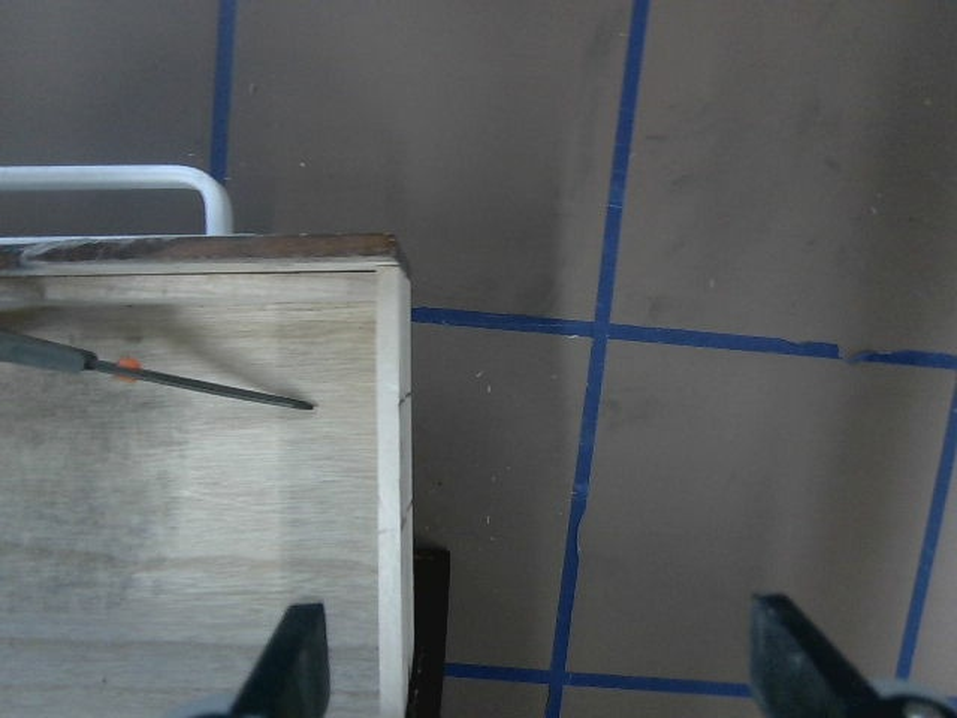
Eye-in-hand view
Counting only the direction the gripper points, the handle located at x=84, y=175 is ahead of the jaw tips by 14 centimetres.
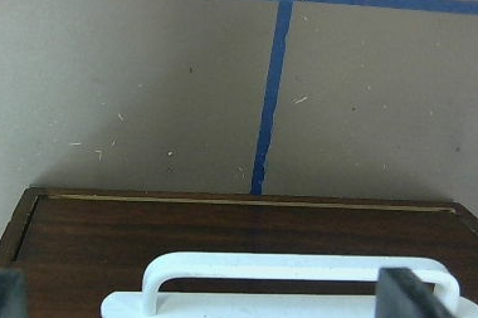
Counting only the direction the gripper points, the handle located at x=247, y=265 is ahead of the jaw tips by 13 centimetres.
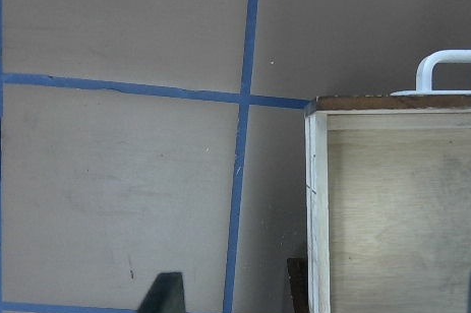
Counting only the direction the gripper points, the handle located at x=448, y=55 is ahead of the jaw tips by 20 centimetres.
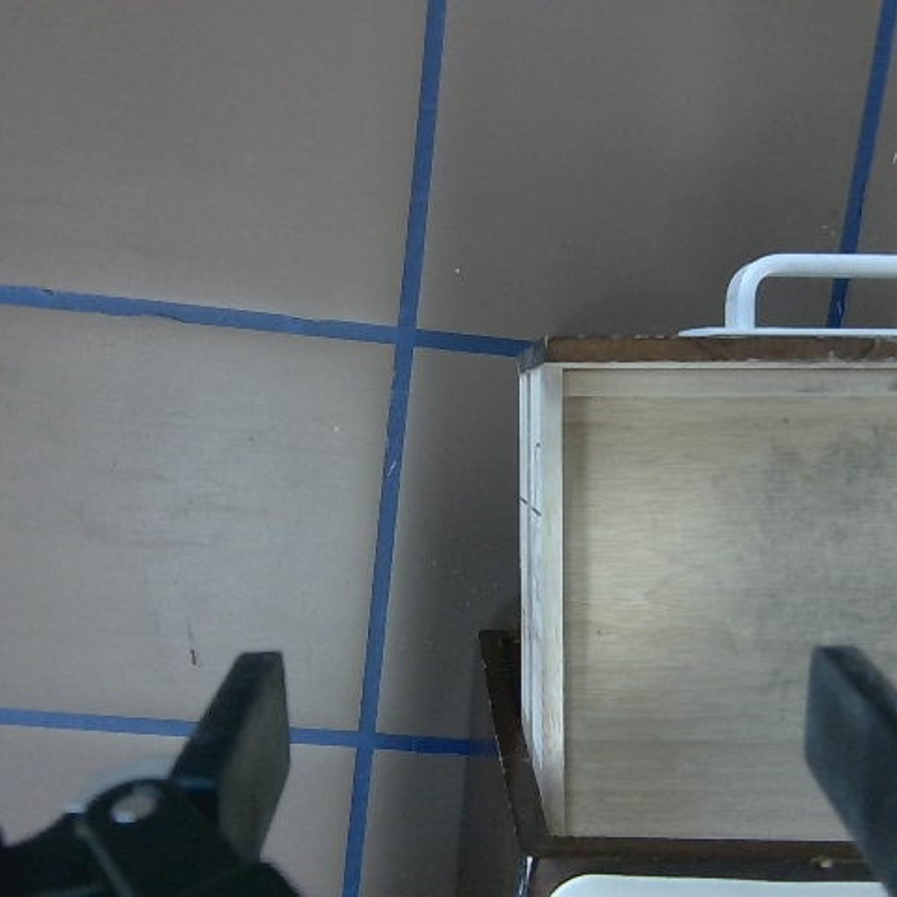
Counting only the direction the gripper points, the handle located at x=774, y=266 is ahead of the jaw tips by 20 centimetres.
